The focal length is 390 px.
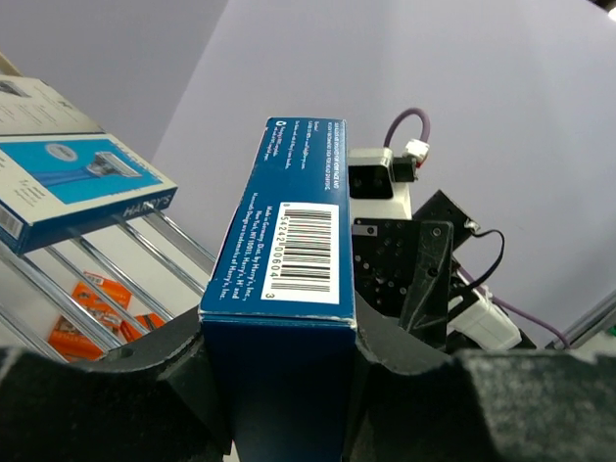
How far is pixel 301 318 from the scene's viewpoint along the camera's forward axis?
0.08 meters

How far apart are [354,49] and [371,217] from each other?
625 millimetres

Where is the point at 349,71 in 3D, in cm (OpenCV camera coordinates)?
(9.1, -35.2, 85.5)

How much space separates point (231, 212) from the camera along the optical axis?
40.18 inches

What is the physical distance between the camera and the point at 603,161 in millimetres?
753

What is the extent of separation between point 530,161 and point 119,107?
87.3 cm

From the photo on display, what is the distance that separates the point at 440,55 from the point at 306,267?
0.84 m

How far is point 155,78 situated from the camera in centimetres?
85.7

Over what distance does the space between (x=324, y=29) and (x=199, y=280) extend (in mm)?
661

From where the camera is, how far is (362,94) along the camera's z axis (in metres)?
0.86

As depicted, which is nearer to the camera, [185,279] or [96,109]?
[185,279]

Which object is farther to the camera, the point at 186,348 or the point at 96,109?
the point at 96,109

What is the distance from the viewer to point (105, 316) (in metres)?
0.70

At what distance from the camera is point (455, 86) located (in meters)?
0.80

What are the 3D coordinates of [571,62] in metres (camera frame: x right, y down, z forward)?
(0.502, -0.322, 0.734)

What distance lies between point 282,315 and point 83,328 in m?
0.28

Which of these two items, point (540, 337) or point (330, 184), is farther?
point (540, 337)

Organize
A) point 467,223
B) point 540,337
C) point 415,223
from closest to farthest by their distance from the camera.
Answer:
point 415,223
point 467,223
point 540,337

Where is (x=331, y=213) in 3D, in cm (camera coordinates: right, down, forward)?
(0.7, -0.5, 11.2)

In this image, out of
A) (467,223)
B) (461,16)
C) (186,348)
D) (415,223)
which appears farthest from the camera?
(461,16)

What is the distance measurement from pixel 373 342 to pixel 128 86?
887 millimetres

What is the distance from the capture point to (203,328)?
8.2cm

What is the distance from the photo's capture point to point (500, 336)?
0.50 metres
